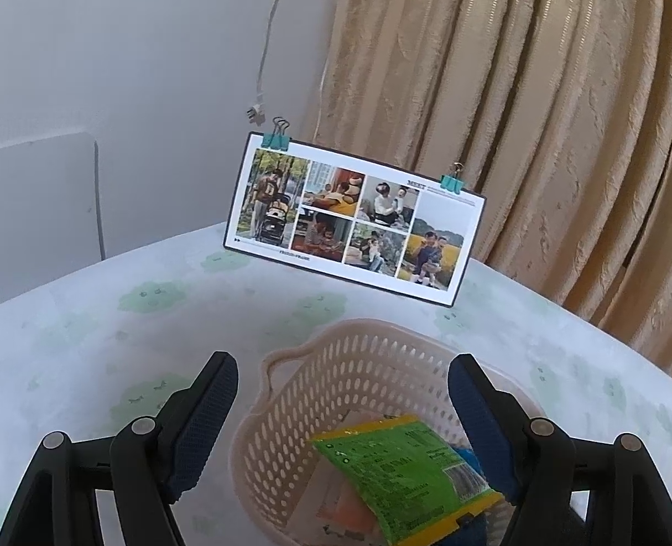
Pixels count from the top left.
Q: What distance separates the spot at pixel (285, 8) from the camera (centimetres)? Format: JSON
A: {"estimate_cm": 75.2}
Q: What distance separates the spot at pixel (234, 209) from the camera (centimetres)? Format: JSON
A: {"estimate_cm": 38.6}
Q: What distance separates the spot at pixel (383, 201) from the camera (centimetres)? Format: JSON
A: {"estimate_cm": 38.0}
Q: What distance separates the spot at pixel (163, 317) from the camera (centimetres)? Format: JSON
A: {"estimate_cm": 27.4}
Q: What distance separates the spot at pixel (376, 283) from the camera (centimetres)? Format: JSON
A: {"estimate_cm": 40.1}
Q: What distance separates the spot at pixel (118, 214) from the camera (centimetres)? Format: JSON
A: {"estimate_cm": 71.2}
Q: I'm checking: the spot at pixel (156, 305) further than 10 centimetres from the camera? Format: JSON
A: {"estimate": true}
